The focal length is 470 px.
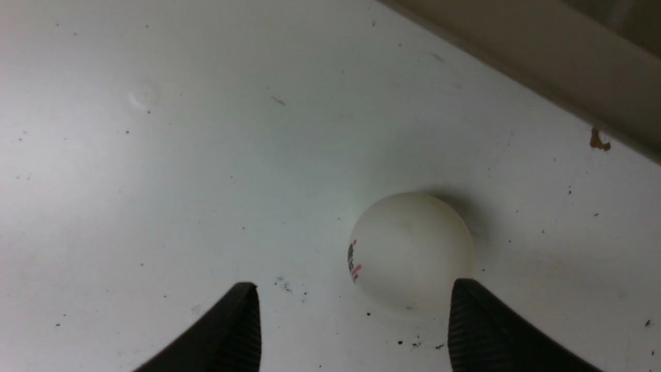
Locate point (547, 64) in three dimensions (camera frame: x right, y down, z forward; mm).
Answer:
(74, -46, 168)

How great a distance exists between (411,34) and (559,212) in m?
0.084

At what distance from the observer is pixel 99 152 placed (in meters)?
0.163

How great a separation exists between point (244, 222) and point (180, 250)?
0.024 meters

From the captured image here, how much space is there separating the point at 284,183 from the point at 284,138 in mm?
16

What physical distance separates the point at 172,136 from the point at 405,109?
0.082 metres

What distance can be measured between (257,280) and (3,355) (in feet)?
0.304

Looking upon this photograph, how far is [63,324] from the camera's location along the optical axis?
165mm

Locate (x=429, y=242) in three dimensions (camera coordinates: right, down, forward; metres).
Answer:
(0.026, 0.014, 0.135)

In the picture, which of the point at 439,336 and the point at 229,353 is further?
the point at 439,336

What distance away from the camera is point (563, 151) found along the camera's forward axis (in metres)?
0.172

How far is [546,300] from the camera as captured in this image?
0.175 m

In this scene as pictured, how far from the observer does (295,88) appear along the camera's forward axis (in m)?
0.165

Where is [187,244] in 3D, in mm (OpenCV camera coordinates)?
(-54, 18, 166)

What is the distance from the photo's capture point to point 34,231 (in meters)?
0.163

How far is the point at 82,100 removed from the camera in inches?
6.35

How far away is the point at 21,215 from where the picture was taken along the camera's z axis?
162mm

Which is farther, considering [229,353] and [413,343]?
[413,343]

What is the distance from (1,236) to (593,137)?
21.3cm

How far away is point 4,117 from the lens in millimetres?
160
